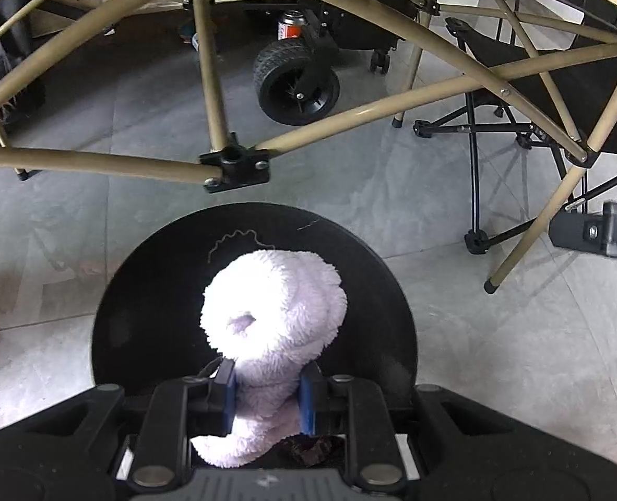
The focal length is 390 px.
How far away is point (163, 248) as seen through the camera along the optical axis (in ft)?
0.929

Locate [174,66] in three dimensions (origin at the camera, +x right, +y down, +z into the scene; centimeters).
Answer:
(-34.5, -49.4, 90.9)

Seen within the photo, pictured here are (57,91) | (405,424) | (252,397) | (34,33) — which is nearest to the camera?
(405,424)

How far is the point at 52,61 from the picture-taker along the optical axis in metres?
0.164

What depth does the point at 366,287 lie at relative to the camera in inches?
11.86

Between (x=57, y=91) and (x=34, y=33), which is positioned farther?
(x=57, y=91)

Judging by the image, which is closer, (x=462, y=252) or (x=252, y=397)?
(x=252, y=397)

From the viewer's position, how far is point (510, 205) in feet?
2.449

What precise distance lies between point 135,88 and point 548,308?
3.363 ft

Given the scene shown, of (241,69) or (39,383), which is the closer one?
(39,383)

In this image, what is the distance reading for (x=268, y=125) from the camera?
0.786 metres

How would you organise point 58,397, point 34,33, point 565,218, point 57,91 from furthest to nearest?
point 57,91, point 34,33, point 58,397, point 565,218

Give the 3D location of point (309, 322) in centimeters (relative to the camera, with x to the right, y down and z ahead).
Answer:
(0.1, 2.2, 12.0)

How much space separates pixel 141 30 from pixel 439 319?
1.150 m

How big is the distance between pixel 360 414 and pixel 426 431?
0.052ft

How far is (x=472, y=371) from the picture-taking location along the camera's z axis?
20.77 inches

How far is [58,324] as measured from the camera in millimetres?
491

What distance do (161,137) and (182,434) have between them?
2.541ft

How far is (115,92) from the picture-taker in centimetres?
83.0

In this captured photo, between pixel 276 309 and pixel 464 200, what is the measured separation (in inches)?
27.50

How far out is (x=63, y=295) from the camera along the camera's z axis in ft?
1.704

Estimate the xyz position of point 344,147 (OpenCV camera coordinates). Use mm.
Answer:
(74, -207, 769)

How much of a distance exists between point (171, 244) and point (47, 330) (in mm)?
368
